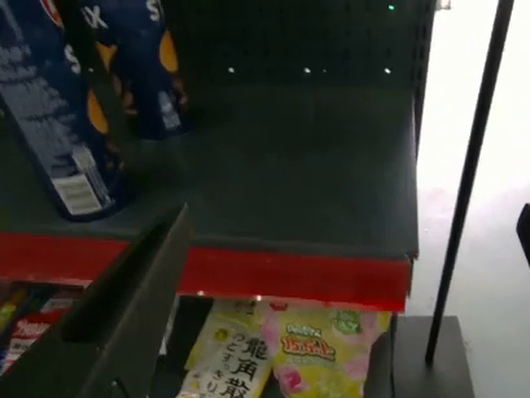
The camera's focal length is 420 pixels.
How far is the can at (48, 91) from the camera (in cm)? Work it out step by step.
Actual size: about 5.3 cm
Edge pixels: (10, 115), (80, 73)
Size in pixels = sqrt((80 - 10)^2 + (115 - 73)^2) = 82 px
Distance from the camera = focal length * actual size / size in pixels = 420 * 5.3 / 82 = 27.1 cm
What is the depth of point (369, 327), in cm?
53.0
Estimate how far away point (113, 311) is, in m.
0.082
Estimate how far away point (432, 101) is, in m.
2.112
